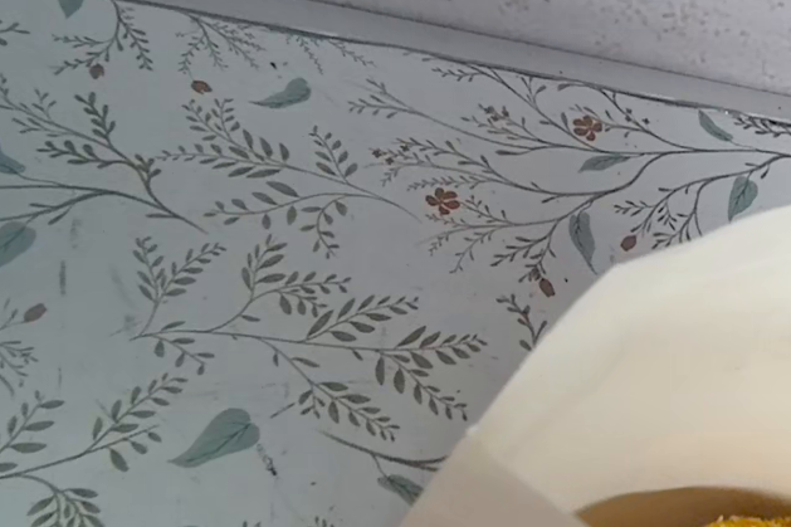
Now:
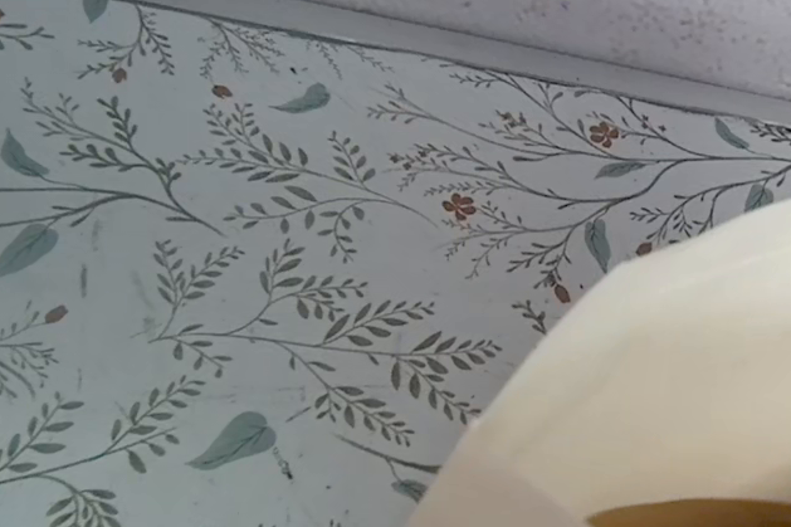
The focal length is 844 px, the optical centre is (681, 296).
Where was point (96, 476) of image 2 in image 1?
[77, 474]
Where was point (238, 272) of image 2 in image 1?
[219, 268]
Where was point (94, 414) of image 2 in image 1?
[75, 413]
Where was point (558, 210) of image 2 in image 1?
[542, 204]
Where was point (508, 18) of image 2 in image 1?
[490, 11]
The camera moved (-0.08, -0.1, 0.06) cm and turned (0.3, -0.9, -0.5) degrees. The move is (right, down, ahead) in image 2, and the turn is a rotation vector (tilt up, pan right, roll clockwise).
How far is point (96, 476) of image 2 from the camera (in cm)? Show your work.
Same point in image 1: (77, 474)
Lens distortion: small, but non-square pixels can throw off triangulation
Depth ~ 32.3 cm
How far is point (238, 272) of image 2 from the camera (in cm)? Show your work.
Same point in image 1: (219, 268)
Lens distortion: small
Without the rotation = (219, 268) rotated by (-0.3, 0.9, 0.5) degrees = (236, 269)
Shift in y = 269 - 272 = -3 px, too small to triangulate
Depth ~ 37.5 cm
